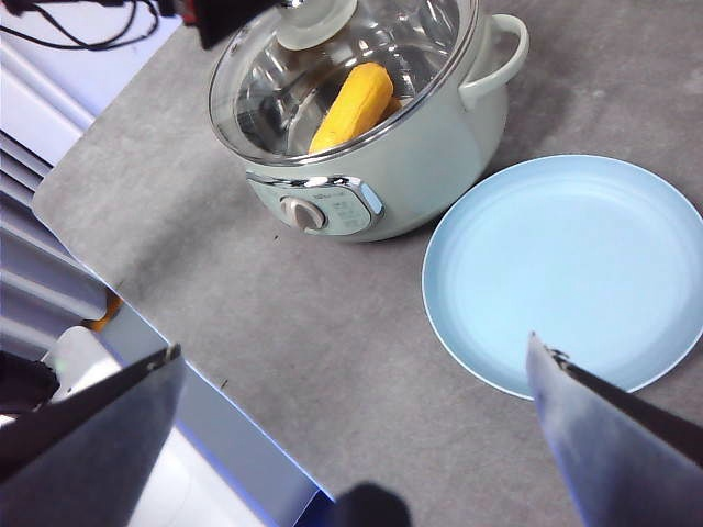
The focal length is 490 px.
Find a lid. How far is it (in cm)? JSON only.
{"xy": [417, 44], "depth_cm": 47.5}
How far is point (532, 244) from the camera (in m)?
0.40
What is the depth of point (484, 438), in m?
0.35
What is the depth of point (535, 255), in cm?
39.6
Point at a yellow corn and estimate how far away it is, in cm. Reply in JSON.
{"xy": [352, 104], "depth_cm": 44.4}
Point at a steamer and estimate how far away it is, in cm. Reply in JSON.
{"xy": [428, 165], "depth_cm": 38.1}
